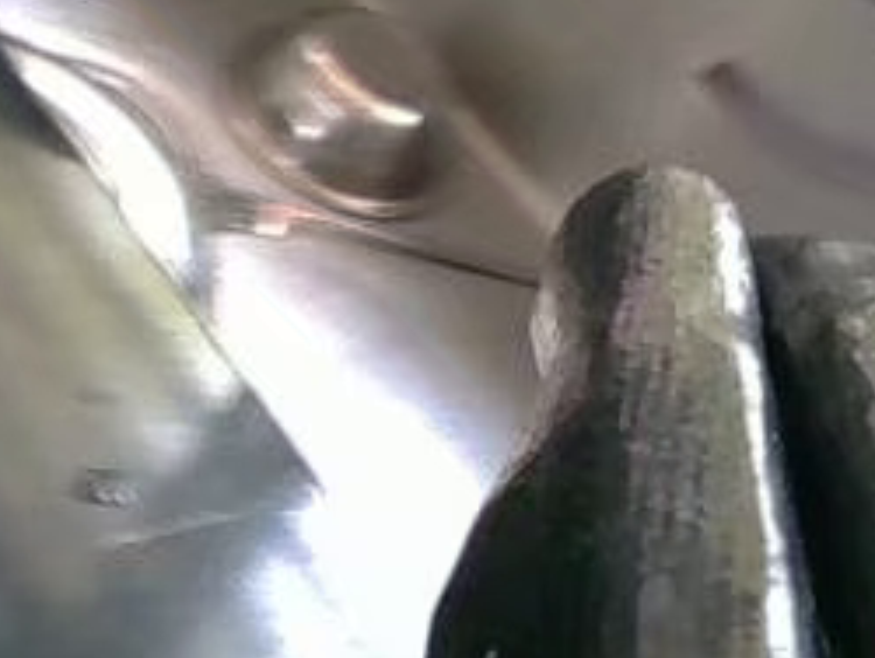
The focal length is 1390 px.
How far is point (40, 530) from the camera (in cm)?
18.6
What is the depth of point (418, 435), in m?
0.56
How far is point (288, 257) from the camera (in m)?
0.59
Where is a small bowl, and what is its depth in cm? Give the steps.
Pixel: (337, 99)
Edges: (274, 38), (428, 191)
Size in the image = √((428 − 274)² + (191 − 38)²) = 217 px
True size ≈ 10.0 cm
Distance = focal length × true size ÷ size in the image = 1390 × 10.0 ÷ 217 = 64.1 cm
